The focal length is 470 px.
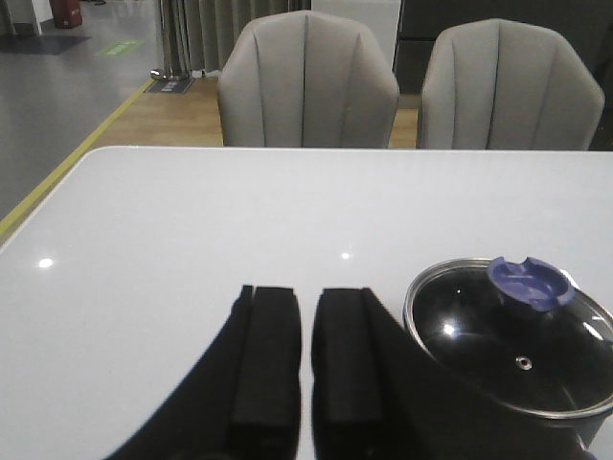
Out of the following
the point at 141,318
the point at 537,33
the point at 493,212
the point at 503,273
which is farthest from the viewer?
the point at 537,33

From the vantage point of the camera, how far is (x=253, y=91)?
1261 millimetres

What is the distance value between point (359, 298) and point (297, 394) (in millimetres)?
31

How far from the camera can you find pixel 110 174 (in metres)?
0.767

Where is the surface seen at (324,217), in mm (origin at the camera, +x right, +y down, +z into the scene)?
(25, 12, 683)

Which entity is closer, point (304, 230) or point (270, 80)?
point (304, 230)

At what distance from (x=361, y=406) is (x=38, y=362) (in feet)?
1.512

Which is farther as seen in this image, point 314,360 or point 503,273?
point 503,273

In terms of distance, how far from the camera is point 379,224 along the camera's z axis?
2.198 feet

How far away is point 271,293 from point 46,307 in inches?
19.37

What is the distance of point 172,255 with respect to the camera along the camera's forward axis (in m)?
0.593

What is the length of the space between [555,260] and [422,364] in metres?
0.602

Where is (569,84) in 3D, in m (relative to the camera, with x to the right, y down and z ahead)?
(0.679, -0.321, 1.228)

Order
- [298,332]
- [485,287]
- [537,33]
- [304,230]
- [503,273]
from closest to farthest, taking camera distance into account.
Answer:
[298,332], [503,273], [485,287], [304,230], [537,33]

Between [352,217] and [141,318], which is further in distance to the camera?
[352,217]

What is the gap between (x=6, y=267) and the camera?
0.561 metres

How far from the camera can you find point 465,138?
1.330 metres

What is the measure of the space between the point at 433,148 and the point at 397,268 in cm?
76.4

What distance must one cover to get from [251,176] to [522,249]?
1.390 feet

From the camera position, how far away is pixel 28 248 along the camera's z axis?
0.595 metres

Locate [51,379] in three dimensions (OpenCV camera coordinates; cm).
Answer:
(-23.2, 15.5, 42.8)

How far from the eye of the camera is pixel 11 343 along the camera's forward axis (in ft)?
1.519

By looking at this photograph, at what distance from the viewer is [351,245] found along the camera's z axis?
0.622 metres
